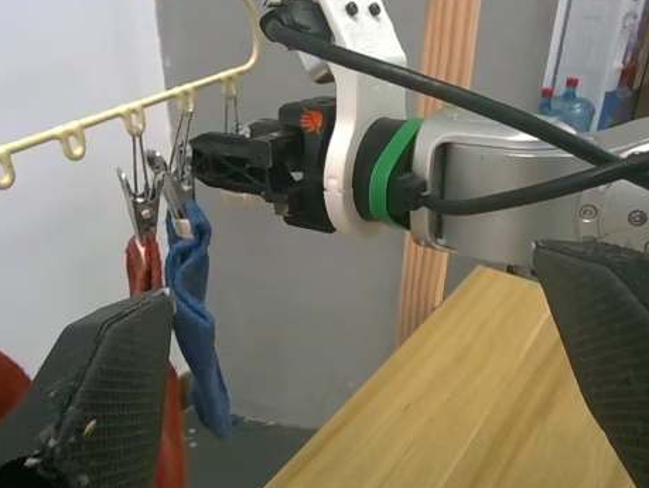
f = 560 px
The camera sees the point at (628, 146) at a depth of 0.19 metres.
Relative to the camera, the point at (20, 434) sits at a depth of 0.06 metres.
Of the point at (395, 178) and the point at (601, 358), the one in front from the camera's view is the point at (601, 358).
